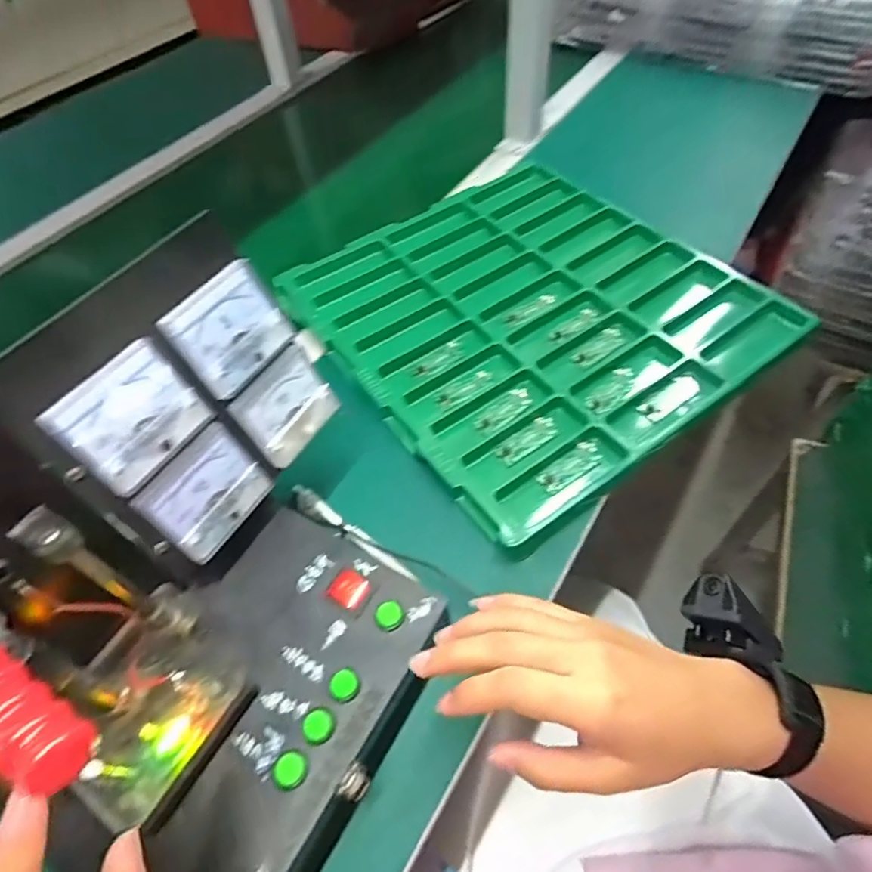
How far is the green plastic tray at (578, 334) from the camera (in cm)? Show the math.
Edges: (478, 526), (777, 292)
Physical span: about 38.5 cm
Span in the image = sqrt((777 - 478)^2 + (526 - 292)^2) = 380 px
Focal length: about 550 px
Depth = focal length * physical span / span in the image = 550 * 38.5 / 380 = 55.7 cm
